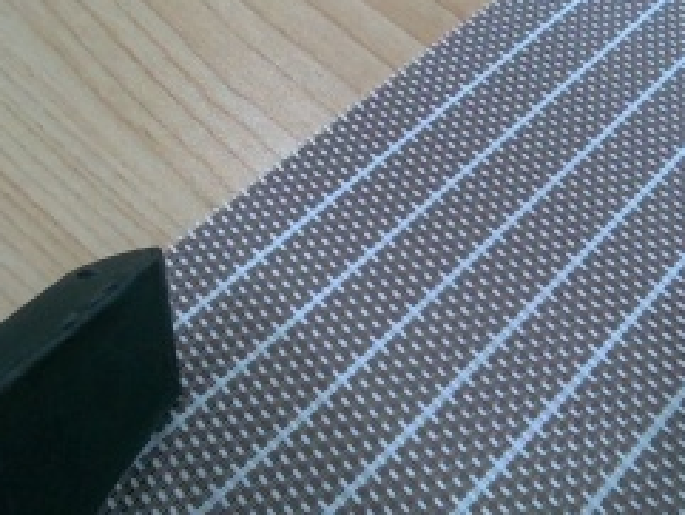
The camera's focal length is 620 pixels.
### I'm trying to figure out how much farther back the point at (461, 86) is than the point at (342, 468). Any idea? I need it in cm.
2.7

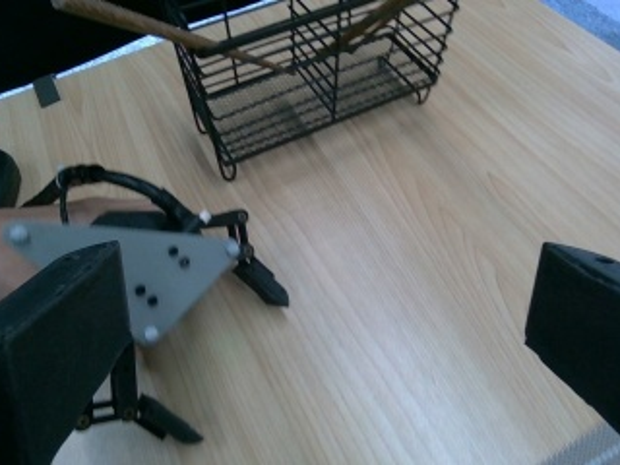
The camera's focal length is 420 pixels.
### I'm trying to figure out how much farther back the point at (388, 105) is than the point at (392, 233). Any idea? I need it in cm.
7.3

